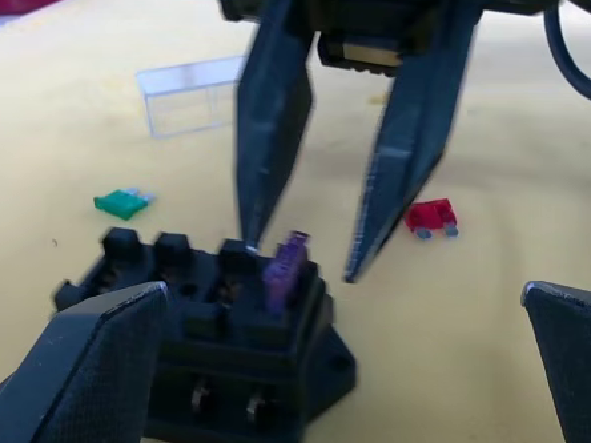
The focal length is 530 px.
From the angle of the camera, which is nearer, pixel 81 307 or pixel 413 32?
pixel 81 307

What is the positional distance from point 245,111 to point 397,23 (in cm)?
4.8

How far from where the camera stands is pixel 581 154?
24.3cm

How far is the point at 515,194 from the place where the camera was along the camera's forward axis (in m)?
0.220

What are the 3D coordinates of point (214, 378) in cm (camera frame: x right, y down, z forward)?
(-2.1, 4.0, 13.0)

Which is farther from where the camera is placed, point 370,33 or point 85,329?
point 370,33

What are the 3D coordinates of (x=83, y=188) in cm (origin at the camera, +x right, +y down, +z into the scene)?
(-10.1, -1.6, 24.6)

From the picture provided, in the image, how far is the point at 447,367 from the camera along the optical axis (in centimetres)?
14.8

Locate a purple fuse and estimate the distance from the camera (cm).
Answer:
[290, 268], 13.2 cm

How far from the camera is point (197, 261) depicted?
14.5 centimetres

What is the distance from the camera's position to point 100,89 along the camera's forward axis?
34.3 centimetres

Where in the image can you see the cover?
[191,96]

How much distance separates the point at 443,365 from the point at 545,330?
5.8 centimetres

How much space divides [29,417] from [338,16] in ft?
0.420

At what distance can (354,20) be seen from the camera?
14.8 cm

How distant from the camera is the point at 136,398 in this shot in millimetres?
83

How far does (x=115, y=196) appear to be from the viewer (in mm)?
229

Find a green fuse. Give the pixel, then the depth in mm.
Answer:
[121,201], 226 mm

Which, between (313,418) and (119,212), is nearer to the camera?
(313,418)

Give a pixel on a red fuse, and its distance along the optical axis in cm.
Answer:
(431, 217), 20.3 cm

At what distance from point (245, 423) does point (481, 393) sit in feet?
0.214
